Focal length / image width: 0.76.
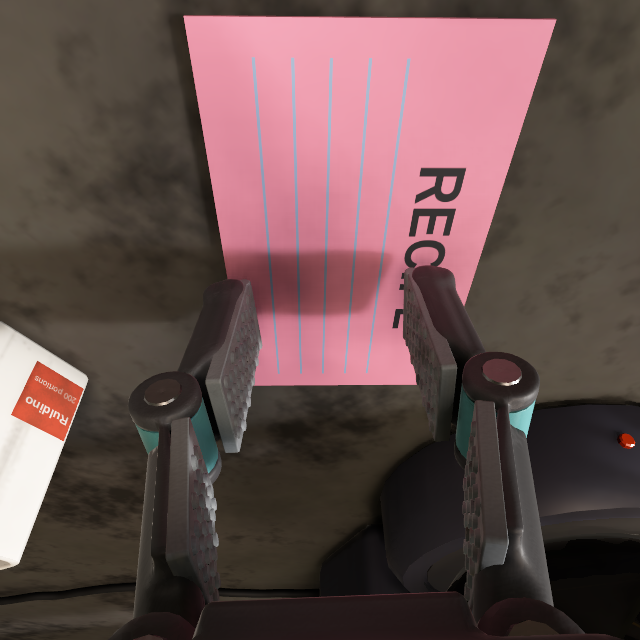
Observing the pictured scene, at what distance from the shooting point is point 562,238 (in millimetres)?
144

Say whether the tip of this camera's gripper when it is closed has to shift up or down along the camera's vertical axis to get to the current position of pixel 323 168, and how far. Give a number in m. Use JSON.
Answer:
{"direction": "up", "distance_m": 0.043}

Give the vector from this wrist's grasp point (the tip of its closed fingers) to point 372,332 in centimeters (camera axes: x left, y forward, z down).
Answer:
(-1.5, 3.4, 0.0)

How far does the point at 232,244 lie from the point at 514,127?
79 mm

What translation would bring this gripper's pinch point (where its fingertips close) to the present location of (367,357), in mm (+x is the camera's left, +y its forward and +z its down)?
(-15, 44, 10)

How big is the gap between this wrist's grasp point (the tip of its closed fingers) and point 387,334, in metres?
0.040

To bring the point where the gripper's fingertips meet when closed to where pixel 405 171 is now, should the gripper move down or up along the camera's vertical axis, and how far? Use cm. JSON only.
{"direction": "up", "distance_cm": 4.2}

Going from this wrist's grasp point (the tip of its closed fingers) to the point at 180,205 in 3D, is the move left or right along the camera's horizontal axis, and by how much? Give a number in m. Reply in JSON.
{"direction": "left", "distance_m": 0.041}

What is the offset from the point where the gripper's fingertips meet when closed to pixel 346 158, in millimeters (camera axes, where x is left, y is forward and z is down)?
(-4, -14, -44)

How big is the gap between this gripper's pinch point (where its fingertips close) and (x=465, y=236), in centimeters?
4.8

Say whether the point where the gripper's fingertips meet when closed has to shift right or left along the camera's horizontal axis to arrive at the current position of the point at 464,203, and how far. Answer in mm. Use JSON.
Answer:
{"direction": "right", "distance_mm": 36}

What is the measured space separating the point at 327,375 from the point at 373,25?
12.0 cm

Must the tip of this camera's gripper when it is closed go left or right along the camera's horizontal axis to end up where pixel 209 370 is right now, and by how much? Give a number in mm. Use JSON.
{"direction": "left", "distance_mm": 27}

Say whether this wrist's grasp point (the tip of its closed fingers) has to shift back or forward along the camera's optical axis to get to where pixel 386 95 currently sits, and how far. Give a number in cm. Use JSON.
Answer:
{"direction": "back", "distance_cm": 2.5}

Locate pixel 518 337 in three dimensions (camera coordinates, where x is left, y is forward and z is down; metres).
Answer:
(-0.072, 0.177, 0.006)

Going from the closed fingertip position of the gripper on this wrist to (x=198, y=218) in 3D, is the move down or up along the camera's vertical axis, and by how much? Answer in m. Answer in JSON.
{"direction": "up", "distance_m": 0.033}

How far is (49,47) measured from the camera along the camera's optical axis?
105 millimetres

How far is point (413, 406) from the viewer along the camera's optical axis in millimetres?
209

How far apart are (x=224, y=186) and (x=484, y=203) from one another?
0.069m

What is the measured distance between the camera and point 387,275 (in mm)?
151
